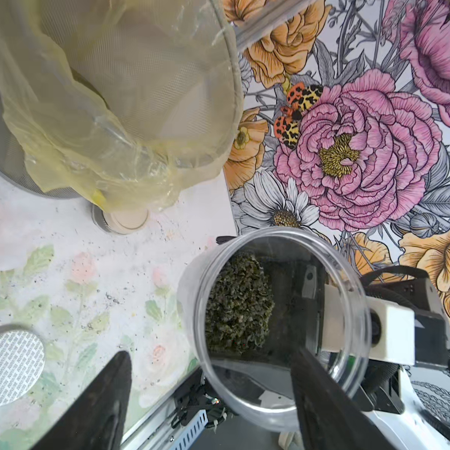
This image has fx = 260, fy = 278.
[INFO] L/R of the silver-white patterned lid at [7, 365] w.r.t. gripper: left
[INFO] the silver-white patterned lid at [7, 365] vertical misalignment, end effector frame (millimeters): down 213
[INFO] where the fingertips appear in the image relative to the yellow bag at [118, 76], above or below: below
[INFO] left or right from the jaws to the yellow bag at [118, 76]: left
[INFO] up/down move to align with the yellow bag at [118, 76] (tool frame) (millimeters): up 96
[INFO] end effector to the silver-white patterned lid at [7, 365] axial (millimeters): 151
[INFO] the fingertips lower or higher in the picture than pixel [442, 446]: higher
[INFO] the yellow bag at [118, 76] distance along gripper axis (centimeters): 41
